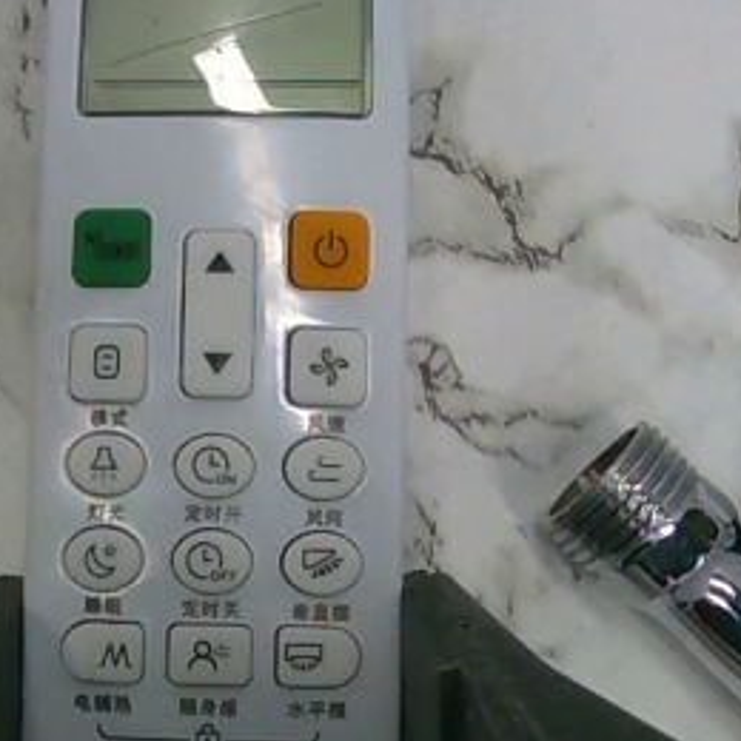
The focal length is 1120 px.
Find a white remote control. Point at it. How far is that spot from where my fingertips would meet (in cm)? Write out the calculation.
Where the fingertips would meet: at (215, 602), depth ≈ 14.9 cm
White remote control: at (218, 446), depth ≈ 13.3 cm
Forward = object depth − fingertip depth = 13.3 − 14.9 = -1.6 cm
Right of the fingertips ≈ 0.1 cm
Down from the fingertips ≈ -2.1 cm
Straight-line distance = √(forward² + right² + down²) = √((-1.6)² + 0.1² + (-2.1)²) = 2.6 cm
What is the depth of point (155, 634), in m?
0.13
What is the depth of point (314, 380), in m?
0.13
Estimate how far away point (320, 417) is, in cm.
13.3
